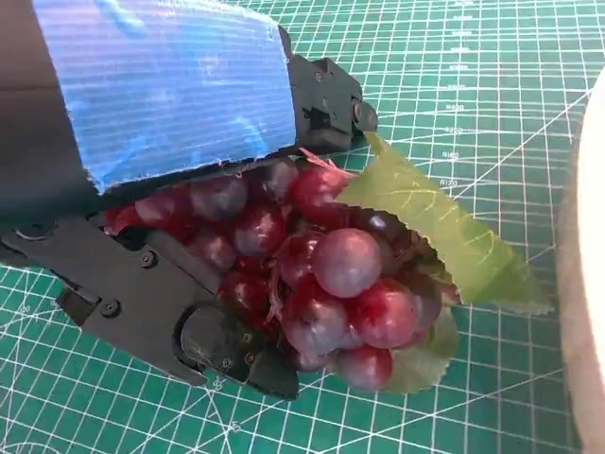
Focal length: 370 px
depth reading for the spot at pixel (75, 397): 13.8 cm
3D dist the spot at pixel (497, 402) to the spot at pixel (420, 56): 17.5 cm
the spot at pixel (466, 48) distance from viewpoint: 20.1 cm
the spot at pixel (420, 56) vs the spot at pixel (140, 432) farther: the spot at pixel (420, 56)
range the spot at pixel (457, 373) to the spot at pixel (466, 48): 17.2 cm
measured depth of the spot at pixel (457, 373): 11.9 cm
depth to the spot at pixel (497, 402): 11.3 cm
